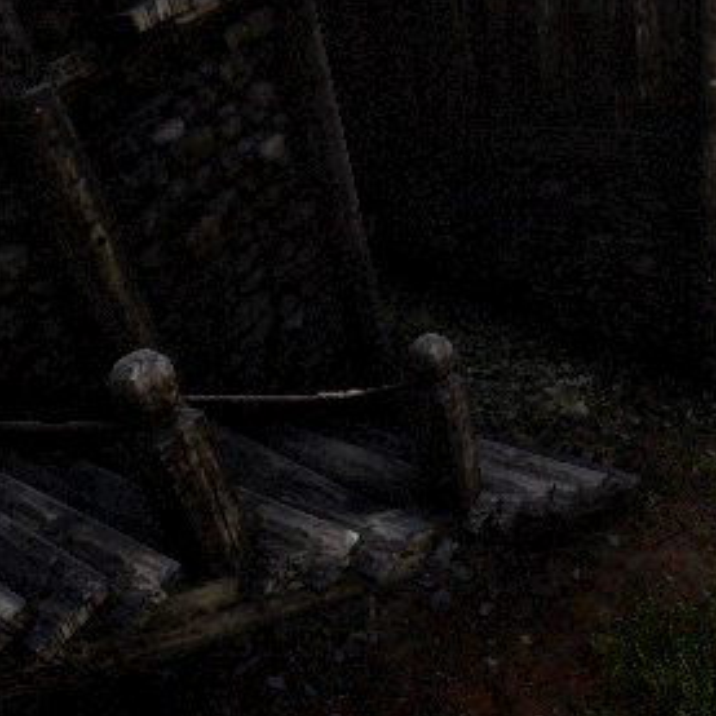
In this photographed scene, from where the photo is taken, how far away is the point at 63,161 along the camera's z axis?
4.96 m

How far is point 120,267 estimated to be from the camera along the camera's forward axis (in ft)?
17.8

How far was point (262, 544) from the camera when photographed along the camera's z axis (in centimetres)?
401

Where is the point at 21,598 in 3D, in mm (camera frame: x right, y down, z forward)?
(-1218, 876, 2815)

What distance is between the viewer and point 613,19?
8.11 metres

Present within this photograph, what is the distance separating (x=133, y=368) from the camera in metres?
3.29

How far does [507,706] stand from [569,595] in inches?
48.3

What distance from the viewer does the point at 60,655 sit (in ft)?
10.1

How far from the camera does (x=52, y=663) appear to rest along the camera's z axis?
3064 millimetres

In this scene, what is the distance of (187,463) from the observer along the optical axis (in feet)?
11.4

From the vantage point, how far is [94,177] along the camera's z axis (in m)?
5.21

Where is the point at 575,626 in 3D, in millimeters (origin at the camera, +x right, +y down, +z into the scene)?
(1818, 2335, 7086)

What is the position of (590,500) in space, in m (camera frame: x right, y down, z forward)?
(1.97, 1.28, 7.30)
